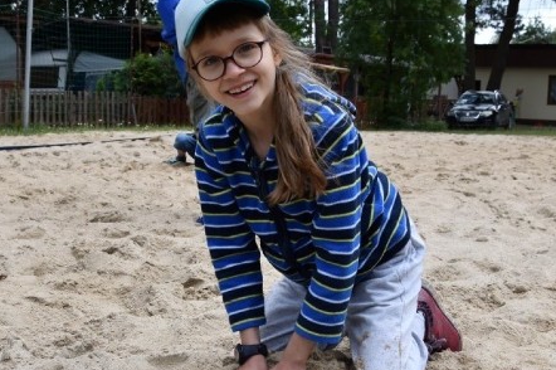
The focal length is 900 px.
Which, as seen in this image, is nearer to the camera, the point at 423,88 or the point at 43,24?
the point at 43,24

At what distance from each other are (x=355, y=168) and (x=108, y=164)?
483cm

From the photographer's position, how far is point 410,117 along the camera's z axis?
2196 cm

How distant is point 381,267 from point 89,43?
18101 mm

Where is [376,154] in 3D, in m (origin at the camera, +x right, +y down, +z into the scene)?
(0.91, -0.28, 8.32)

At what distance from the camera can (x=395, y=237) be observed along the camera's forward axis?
245 centimetres

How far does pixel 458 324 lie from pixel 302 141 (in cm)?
114

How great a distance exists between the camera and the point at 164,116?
53.1 ft

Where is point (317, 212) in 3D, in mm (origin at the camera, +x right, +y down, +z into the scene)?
(94, 65, 2141)

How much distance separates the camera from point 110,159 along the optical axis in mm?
7017

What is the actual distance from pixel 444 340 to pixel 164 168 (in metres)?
4.34

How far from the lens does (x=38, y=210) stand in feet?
15.7

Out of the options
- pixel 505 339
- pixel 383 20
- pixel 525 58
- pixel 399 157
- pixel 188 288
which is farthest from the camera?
pixel 525 58

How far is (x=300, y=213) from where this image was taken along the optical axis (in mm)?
2220

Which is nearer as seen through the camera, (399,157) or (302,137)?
(302,137)

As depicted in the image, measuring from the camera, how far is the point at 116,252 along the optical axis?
3786mm

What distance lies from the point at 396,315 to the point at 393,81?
18.9 m

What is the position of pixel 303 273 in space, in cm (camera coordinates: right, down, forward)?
(7, 24, 242)

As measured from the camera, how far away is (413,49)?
68.2 feet

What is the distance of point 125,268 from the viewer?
3569mm

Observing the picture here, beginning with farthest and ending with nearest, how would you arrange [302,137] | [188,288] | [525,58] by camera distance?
1. [525,58]
2. [188,288]
3. [302,137]

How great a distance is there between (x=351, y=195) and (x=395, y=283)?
41 cm

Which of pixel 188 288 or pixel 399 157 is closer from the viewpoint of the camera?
pixel 188 288
